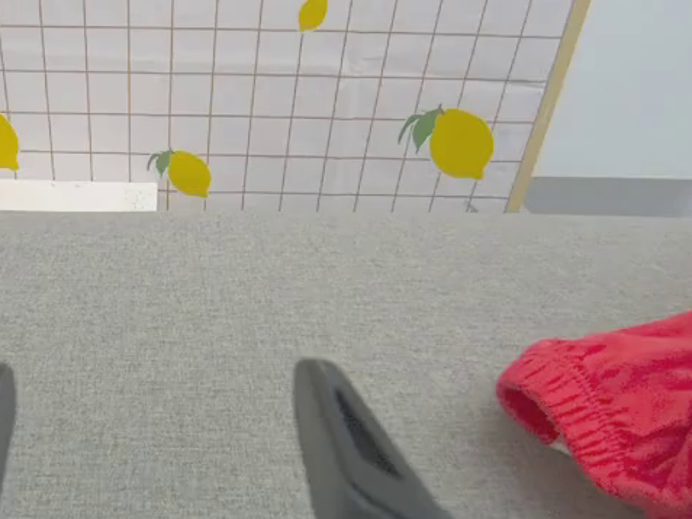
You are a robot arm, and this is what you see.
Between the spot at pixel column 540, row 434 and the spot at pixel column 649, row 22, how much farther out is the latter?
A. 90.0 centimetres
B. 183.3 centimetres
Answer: A
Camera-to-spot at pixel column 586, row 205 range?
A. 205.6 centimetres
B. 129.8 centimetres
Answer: B
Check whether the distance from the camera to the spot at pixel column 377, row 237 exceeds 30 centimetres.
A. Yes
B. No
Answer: A
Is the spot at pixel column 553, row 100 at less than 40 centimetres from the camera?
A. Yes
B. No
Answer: B
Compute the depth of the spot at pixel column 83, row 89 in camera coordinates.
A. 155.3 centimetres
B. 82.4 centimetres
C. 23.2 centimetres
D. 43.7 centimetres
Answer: B
